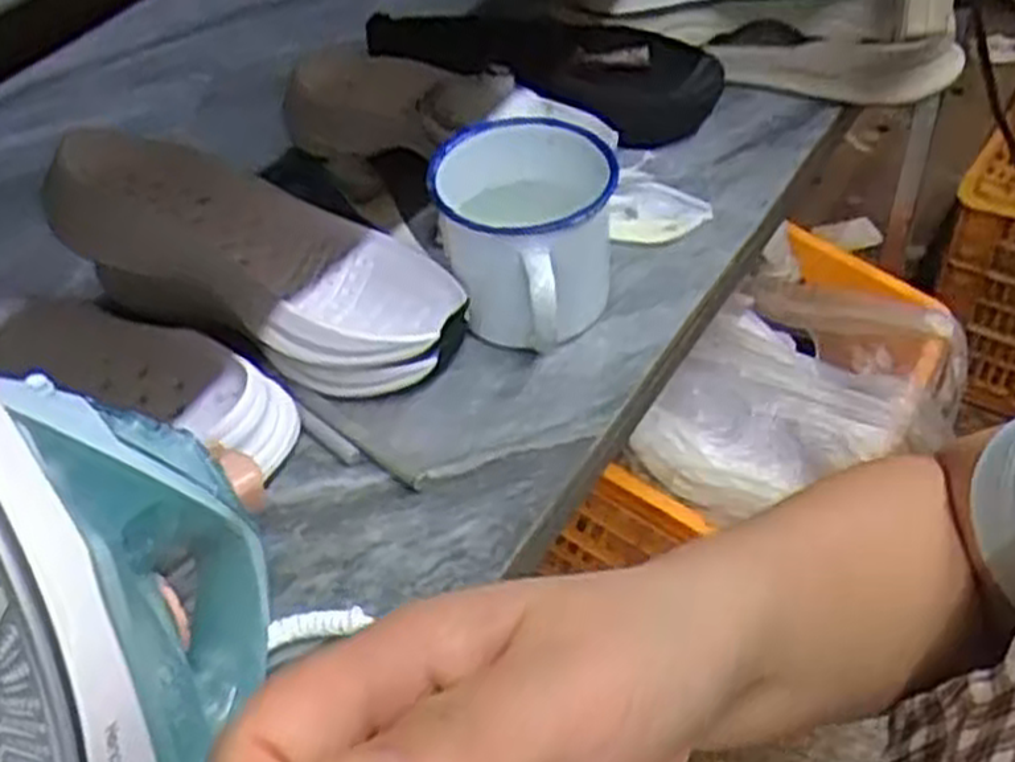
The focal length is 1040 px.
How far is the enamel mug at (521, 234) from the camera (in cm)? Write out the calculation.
Endpoints: (521, 118), (521, 350)
Actual span ~ 13.5 cm
Span in the image = 350 - 118 = 232 px
Depth = focal length * actual span / span in the image = 1040 * 13.5 / 232 = 60.5 cm
